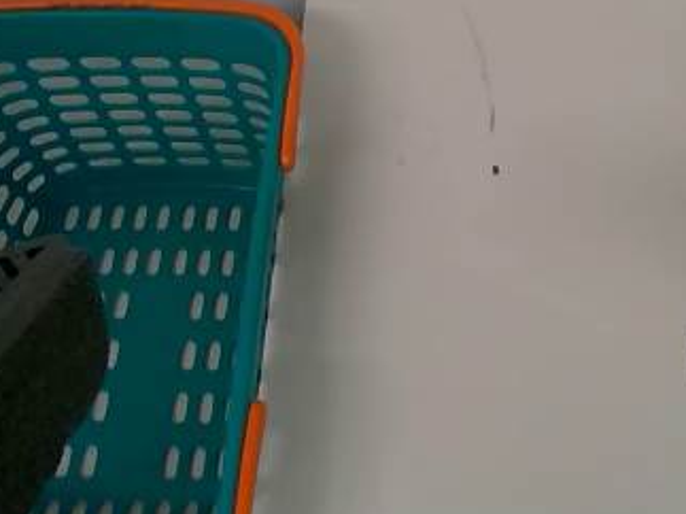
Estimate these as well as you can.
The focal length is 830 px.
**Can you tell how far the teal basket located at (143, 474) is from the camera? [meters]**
0.546 meters.

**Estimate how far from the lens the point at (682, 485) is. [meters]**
I'd say 0.412 meters.

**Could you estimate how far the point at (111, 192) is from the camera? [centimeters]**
Approximately 67.8 centimeters.

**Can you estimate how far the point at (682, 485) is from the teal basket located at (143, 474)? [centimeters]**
Estimated: 32.3 centimeters.

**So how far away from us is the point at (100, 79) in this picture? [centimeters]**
58.8 centimeters from the camera.

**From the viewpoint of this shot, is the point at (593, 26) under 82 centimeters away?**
yes

